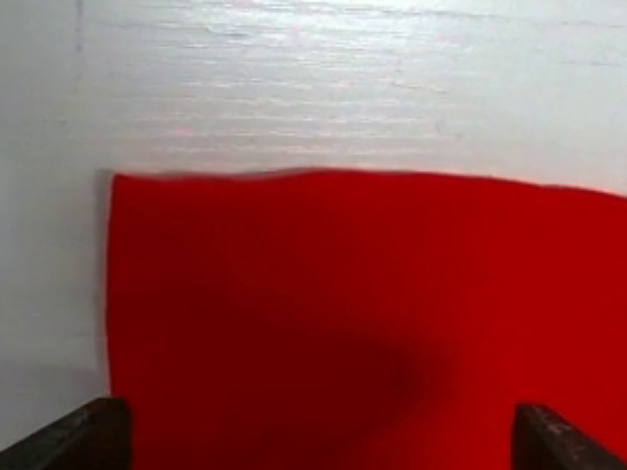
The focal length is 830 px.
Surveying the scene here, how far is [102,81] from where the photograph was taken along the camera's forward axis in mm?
147

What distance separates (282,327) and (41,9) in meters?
0.072

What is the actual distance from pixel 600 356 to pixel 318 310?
71mm

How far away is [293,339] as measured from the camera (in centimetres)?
16.9

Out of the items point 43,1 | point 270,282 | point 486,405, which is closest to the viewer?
point 43,1

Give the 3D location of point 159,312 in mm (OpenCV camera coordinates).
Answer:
(-29, 15, 160)

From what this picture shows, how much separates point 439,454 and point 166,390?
66 mm

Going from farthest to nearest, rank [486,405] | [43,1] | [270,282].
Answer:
[486,405] → [270,282] → [43,1]

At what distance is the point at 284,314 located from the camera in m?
0.167

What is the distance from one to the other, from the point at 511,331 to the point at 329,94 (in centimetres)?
6.7

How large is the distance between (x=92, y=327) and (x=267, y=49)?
6.1 cm

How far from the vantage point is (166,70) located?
14.9 centimetres

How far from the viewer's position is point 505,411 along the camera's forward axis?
0.189 metres

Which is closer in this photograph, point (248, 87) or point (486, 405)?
point (248, 87)

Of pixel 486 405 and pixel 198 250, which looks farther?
pixel 486 405

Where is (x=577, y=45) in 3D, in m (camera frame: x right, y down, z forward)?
(0.052, -0.037, 0.168)

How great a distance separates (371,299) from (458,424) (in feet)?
0.130

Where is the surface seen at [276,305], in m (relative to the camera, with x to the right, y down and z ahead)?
(-0.007, 0.014, 0.166)

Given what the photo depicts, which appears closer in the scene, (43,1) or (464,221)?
(43,1)

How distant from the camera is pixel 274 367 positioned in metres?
0.170

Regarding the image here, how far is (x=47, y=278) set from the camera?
0.154m

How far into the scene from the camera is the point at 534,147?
172 mm

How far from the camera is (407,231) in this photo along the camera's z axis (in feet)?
0.553
